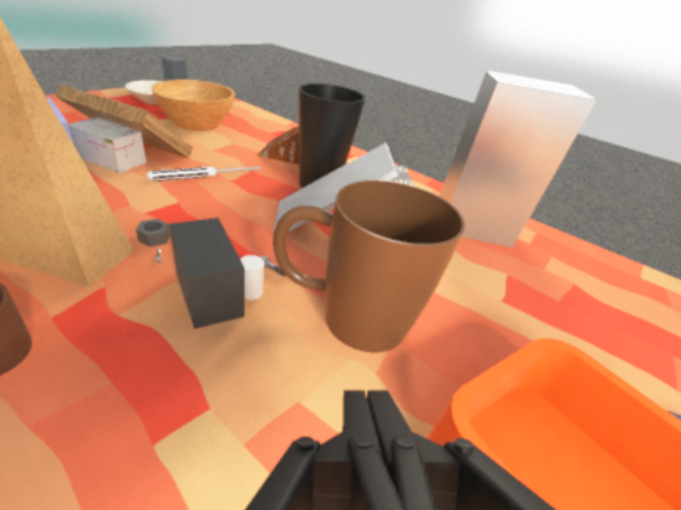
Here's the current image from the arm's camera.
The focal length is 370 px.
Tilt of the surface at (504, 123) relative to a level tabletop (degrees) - 90 degrees
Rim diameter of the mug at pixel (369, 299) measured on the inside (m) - 0.080m
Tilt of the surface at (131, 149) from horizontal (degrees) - 90 degrees
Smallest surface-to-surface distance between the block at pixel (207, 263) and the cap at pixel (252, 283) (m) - 0.004m
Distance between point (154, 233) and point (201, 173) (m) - 0.148m
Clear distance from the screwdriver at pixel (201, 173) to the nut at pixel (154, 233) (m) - 0.103m
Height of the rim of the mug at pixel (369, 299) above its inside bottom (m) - 0.101m
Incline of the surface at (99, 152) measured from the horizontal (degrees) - 90 degrees
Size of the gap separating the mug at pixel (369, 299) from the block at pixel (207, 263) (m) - 0.027m
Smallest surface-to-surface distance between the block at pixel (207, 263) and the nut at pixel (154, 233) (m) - 0.045m
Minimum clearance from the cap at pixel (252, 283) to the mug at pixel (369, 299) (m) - 0.012m
